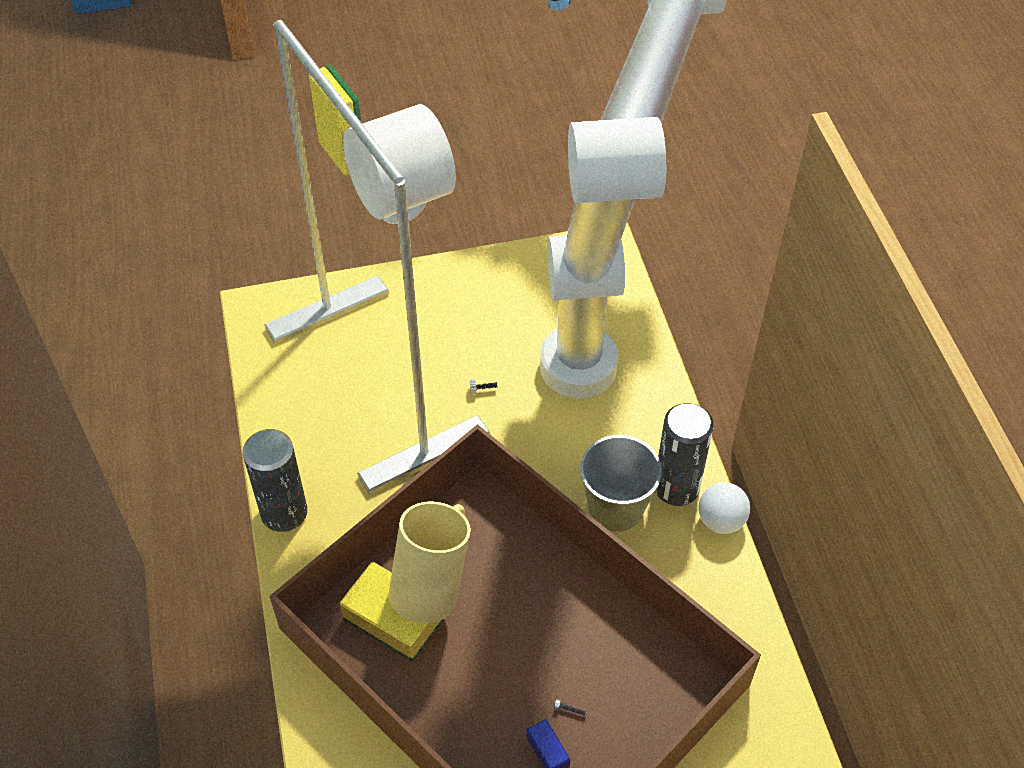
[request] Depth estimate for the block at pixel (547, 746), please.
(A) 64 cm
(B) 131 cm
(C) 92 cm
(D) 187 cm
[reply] B
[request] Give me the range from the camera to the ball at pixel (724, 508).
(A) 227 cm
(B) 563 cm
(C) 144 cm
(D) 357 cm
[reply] C
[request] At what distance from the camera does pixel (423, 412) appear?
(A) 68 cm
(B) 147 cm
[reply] B
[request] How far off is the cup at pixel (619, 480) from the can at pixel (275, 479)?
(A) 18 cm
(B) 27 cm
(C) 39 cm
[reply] C
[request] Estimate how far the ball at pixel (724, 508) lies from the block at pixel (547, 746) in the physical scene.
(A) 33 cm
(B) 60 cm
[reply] A
